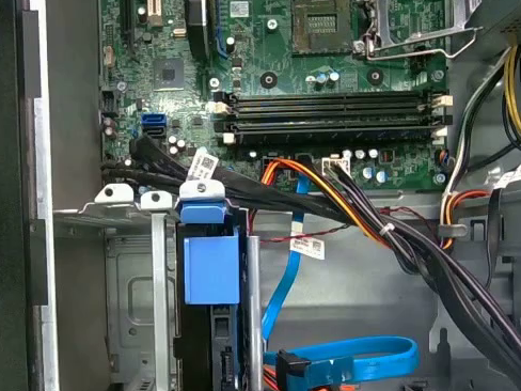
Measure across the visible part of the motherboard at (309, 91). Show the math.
True size ≈ 23.9 cm
Edge pixels: (101, 91), (446, 91)
Size in pixels = 446 − 101 = 345 px
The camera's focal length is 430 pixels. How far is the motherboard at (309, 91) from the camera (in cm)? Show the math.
Depth = focal length × true size ÷ size in pixels = 430 × 23.9 ÷ 345 = 29.8 cm
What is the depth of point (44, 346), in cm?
15.8
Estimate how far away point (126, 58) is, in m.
0.304
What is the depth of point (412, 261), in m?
0.242
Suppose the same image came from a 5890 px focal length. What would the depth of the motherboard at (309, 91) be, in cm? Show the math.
Depth = focal length × true size ÷ size in pixels = 5890 × 23.9 ÷ 345 = 408.0 cm
